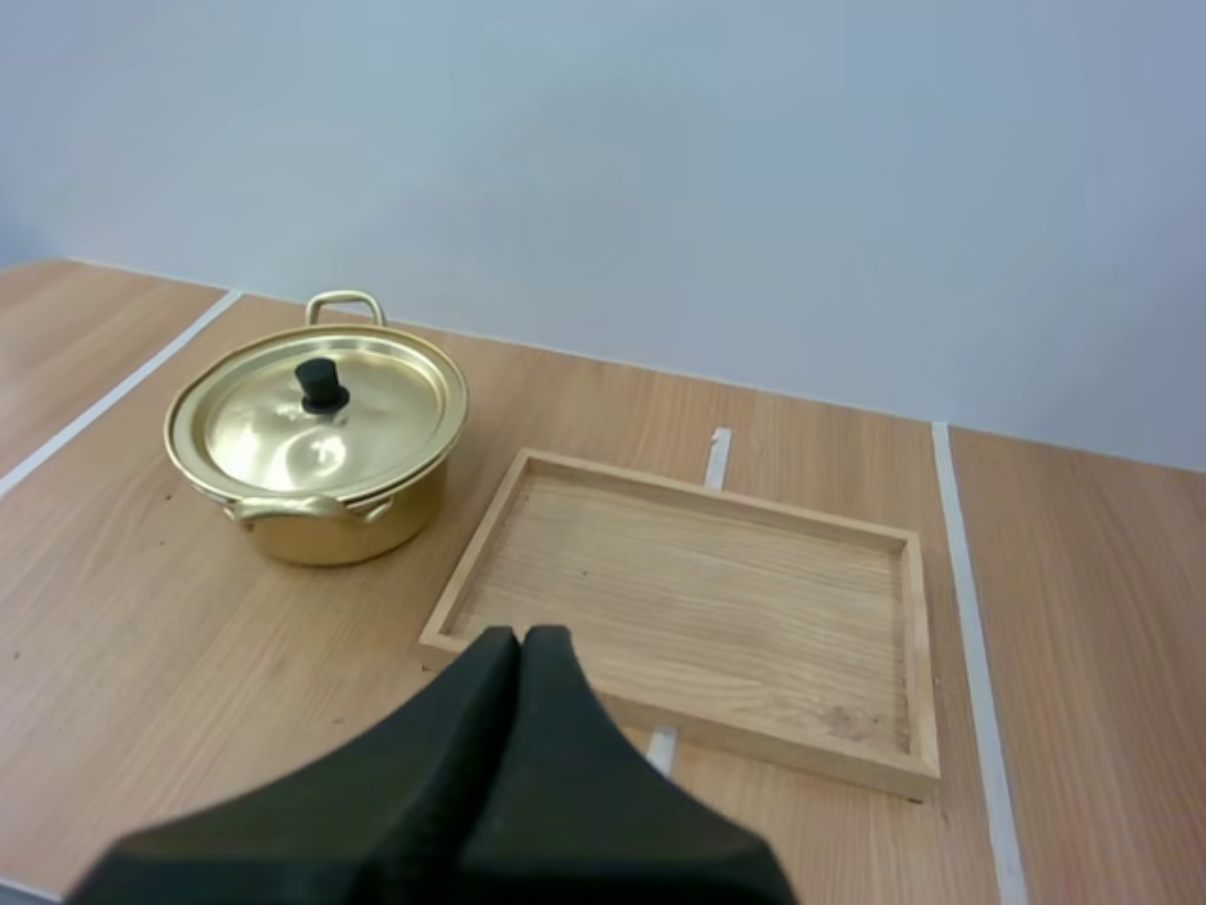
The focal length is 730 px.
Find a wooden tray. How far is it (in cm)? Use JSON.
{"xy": [747, 623], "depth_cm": 41.3}
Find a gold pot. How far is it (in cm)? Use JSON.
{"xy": [321, 432], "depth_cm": 41.2}
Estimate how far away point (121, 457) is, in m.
0.494
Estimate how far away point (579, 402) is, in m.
0.568
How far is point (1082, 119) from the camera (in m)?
0.416
